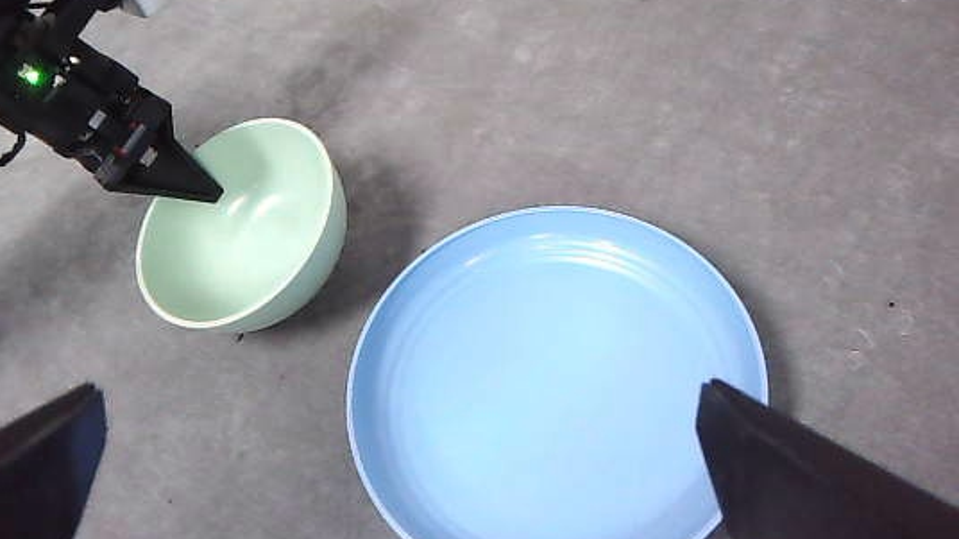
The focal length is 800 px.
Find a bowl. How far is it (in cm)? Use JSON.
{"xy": [263, 226], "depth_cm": 51.8}
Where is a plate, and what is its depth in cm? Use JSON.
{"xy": [557, 398], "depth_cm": 40.2}
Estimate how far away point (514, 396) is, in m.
0.408
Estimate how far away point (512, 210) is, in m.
0.484
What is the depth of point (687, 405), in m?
0.383
